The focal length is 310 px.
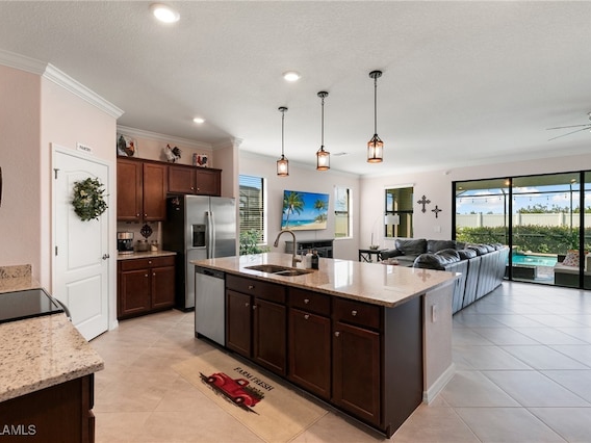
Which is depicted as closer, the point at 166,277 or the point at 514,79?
the point at 514,79

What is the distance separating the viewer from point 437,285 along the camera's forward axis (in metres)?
2.23

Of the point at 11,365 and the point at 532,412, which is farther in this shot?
the point at 532,412

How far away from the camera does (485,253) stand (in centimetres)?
520

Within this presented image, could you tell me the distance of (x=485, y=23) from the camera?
2129mm

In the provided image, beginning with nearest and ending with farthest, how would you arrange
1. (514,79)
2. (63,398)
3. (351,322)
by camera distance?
(63,398) < (351,322) < (514,79)

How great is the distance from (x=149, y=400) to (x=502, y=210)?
7.42 metres

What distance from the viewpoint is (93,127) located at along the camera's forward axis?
3.49 m

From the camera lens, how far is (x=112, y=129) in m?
3.81

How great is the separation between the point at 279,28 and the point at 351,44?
0.56 meters

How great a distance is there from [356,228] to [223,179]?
4.81 metres

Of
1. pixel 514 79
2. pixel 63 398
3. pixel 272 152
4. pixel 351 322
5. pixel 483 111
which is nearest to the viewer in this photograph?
pixel 63 398

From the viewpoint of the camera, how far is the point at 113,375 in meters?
2.71

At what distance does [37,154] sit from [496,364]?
458cm

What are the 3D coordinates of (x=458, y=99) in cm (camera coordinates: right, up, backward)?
(181, 136, -347)

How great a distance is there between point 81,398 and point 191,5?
216 cm

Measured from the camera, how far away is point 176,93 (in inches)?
131

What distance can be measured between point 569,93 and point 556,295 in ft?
12.6

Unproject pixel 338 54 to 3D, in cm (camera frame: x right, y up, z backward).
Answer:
(35, 135, -253)

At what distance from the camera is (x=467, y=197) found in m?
7.34

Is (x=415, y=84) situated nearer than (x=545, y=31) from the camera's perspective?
No

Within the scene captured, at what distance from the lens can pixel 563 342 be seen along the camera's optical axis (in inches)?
134

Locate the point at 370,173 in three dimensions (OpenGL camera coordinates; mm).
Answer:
(2108, 1347, -8735)
